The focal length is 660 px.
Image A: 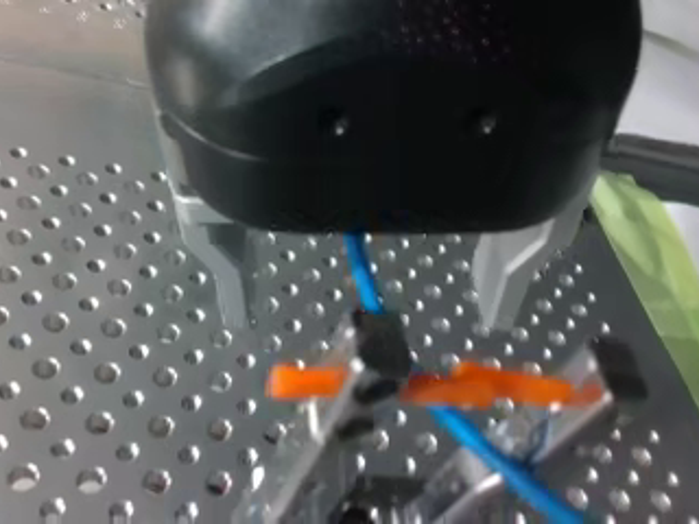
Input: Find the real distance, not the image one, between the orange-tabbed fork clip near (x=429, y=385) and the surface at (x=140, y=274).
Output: 8.8in
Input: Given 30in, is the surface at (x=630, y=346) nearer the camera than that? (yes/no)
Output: Yes
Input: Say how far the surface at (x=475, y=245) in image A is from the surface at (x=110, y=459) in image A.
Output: 8.2in
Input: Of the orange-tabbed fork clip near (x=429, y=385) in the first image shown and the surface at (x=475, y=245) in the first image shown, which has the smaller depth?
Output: The orange-tabbed fork clip near (x=429, y=385) in the first image shown
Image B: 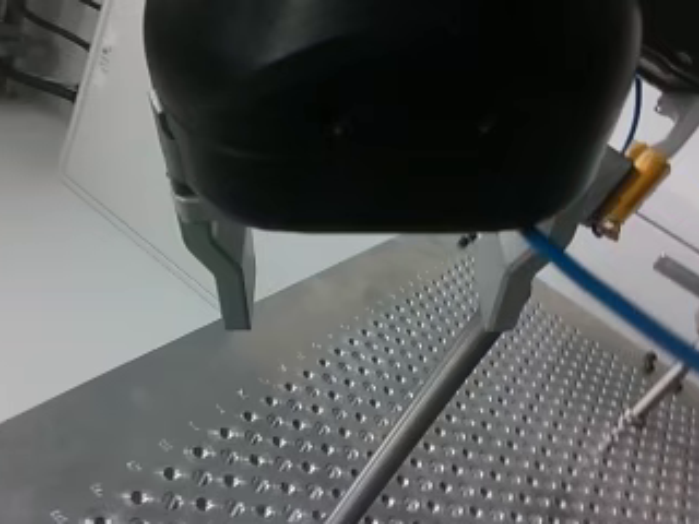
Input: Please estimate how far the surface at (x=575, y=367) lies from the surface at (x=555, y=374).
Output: 1.5in
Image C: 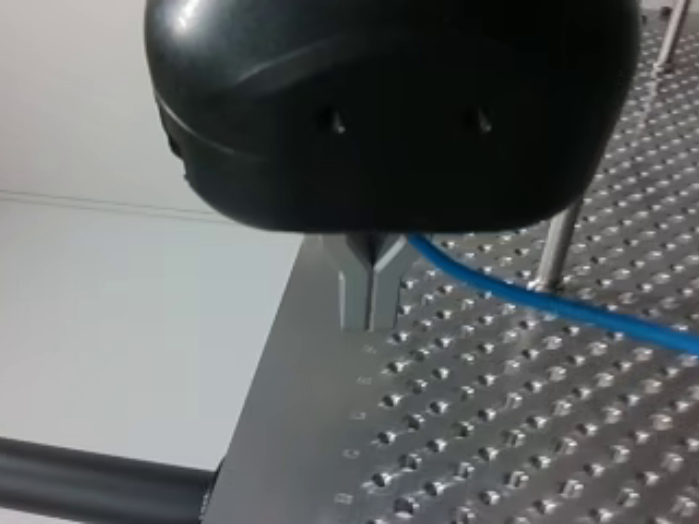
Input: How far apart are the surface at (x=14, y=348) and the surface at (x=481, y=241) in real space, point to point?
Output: 43.5in
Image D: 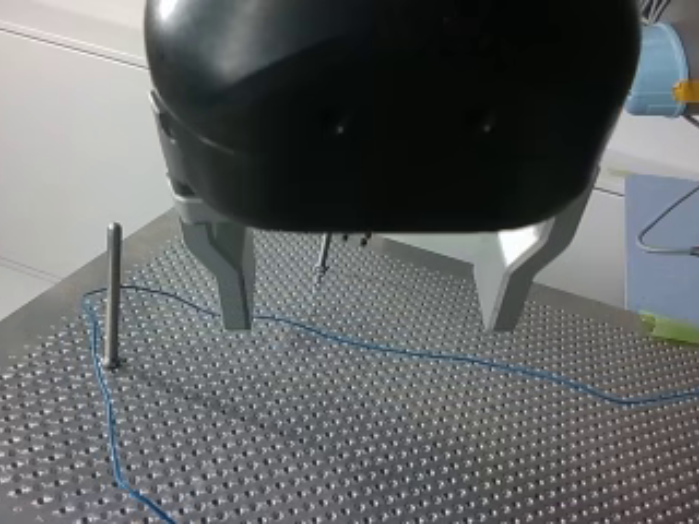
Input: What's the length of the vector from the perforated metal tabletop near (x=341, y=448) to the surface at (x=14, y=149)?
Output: 59.0in
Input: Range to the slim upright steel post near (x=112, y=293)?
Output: 24.2in
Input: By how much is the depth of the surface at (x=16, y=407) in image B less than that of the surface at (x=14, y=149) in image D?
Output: 26.3in
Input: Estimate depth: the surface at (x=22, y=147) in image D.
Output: 67.9in
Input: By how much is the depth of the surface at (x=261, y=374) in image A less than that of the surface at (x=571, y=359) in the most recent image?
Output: 23.2in
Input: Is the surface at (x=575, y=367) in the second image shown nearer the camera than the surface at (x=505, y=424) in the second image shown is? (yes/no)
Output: No
